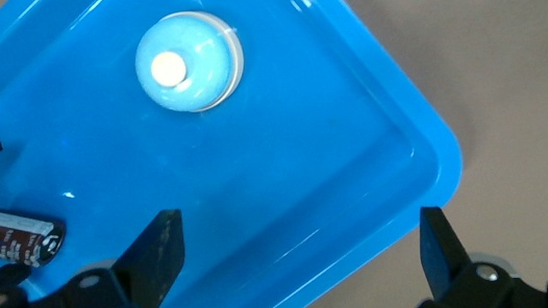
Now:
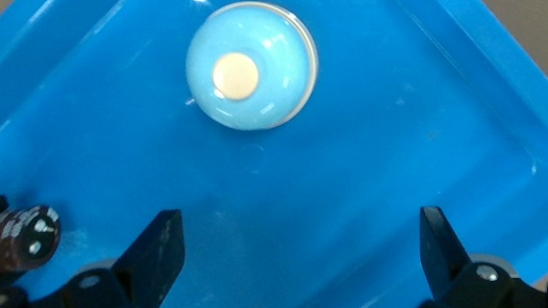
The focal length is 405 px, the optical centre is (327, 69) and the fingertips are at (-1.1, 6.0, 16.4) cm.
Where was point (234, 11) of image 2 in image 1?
[175, 19]
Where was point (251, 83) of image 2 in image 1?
[180, 75]
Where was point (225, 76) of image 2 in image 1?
[160, 69]
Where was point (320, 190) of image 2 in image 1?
[246, 164]
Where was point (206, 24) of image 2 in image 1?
[153, 27]
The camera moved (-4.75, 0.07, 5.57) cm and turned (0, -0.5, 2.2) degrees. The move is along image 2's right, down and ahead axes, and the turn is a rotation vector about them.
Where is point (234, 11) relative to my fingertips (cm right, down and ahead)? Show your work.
In image 1: (175, 19)
Lens distortion: small
With the camera's turn undone = (175, 19) rotated by (0, 0.5, -2.2) degrees = (177, 25)
Disparity in x = 177 - 234 = -57 px
Pixels from centre = 177 - 327 = -150 px
Depth = (focal length * move right - pixels from centre * move ahead) / disparity = (405 * (-4.75) - (-150) * 5.57) / (-57) = (-1923.75 - (-835.5)) / (-57) = -1088.25 / (-57) = 19.1 cm
Right of the camera = (x - centre x) * depth / focal length = (234 - 327) * 19.1 / 405 = -4.4 cm
Down from the camera = (y - centre y) * depth / focal length = (11 - 69) * 19.1 / 405 = -2.7 cm
Offset = (right, down, depth) - fingertips = (-4.4, -2.7, 19.1) - (-1.1, 6.0, 16.4) = (-3.3, -8.7, 2.7) cm
Between the fingers? no
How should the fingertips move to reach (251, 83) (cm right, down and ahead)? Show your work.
In image 1: (180, 75)
Lens distortion: small
With the camera's turn undone = (180, 75) rotated by (0, 0.5, -2.2) degrees = (184, 81)
Disparity in x = 184 - 251 = -67 px
Pixels from centre = 184 - 327 = -143 px
Depth = (focal length * move right - pixels from centre * move ahead) / disparity = (405 * (-4.75) - (-143) * 5.57) / (-67) = (-1923.75 - (-796.51)) / (-67) = -1127.24 / (-67) = 16.8 cm
Right of the camera = (x - centre x) * depth / focal length = (251 - 327) * 16.8 / 405 = -3.2 cm
Down from the camera = (y - centre y) * depth / focal length = (83 - 69) * 16.8 / 405 = 0.6 cm
Offset = (right, down, depth) - fingertips = (-3.2, 0.6, 16.8) - (-1.1, 6.0, 16.4) = (-2.1, -5.4, 0.4) cm
Between the fingers? no
